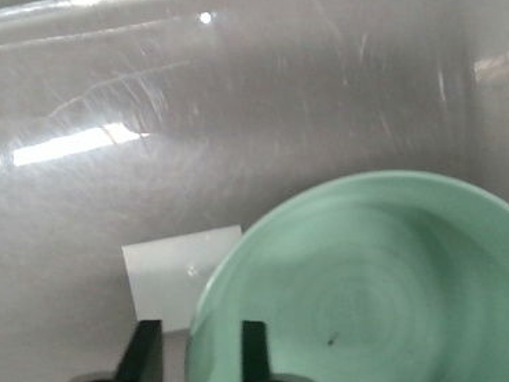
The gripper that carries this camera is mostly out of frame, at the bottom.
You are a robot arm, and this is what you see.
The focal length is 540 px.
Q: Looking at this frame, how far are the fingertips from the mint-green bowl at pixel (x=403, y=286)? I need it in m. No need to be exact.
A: 0.09 metres.
